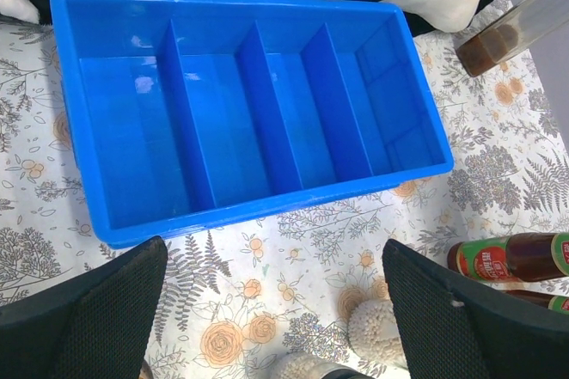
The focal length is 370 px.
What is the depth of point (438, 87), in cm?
53.4
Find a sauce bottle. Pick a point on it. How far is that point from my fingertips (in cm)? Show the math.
Where the fingertips would meet: pixel (275, 245), depth ≈ 14.9 cm
Sauce bottle: pixel (529, 256), depth ≈ 37.3 cm
Forward = object depth - fingertip depth = 37.3 - 14.9 = 22.4 cm
Right of the fingertips ≈ 25.5 cm
Down from the fingertips ≈ 4.1 cm
Total distance = √(forward² + right² + down²) = √(22.4² + 25.5² + 4.1²) = 34.2 cm
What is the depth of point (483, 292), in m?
0.09
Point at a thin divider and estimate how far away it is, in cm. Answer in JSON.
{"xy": [344, 137], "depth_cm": 40.2}
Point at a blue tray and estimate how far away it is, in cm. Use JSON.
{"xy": [253, 113], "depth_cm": 39.9}
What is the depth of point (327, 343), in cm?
38.0
